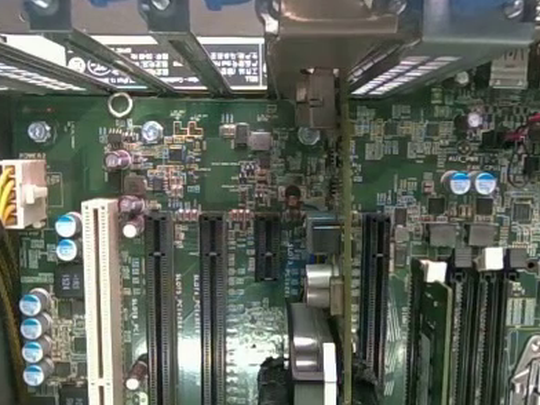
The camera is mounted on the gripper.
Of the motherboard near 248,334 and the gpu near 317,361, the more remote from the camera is the motherboard.
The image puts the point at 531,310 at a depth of 20.9 cm.
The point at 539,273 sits 20.8 cm from the camera.
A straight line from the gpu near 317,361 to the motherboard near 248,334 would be 8.2 cm long.
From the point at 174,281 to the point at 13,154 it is 7.6 cm.
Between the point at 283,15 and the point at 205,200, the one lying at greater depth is the point at 205,200.
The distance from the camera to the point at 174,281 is 20.8 cm.
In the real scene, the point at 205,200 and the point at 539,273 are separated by 13.3 cm, point to point.
